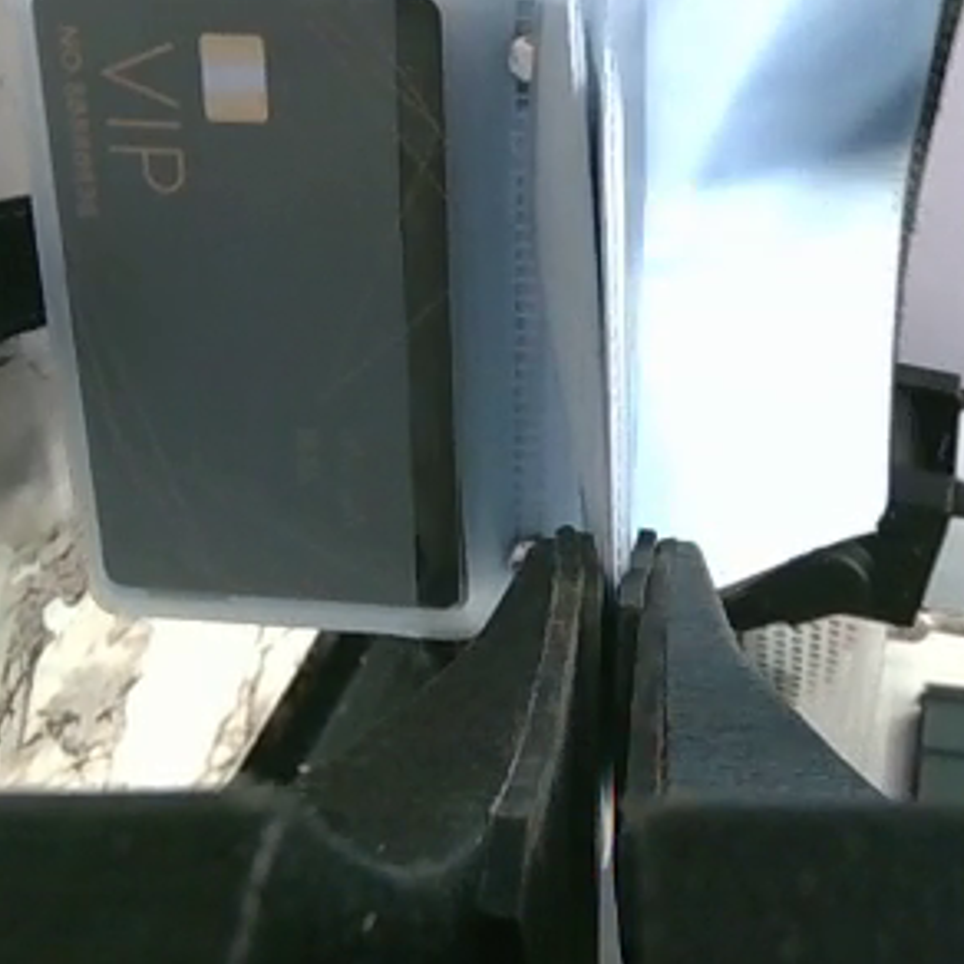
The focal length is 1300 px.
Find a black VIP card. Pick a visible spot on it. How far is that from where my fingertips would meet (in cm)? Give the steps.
Where the fingertips would meet: at (622, 570), depth ~ 14.9 cm
Black VIP card: at (249, 140), depth ~ 16.7 cm
Ahead = object depth - fingertip depth = 16.7 - 14.9 = 1.8 cm
Right of the fingertips ~ -4.9 cm
Down from the fingertips ~ -5.3 cm
Distance = sqrt(ahead**2 + right**2 + down**2) = sqrt(1.8**2 + (-4.9)**2 + (-5.3)**2) = 7.4 cm
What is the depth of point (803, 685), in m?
0.98
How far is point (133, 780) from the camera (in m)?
0.25
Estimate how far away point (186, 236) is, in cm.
17.0
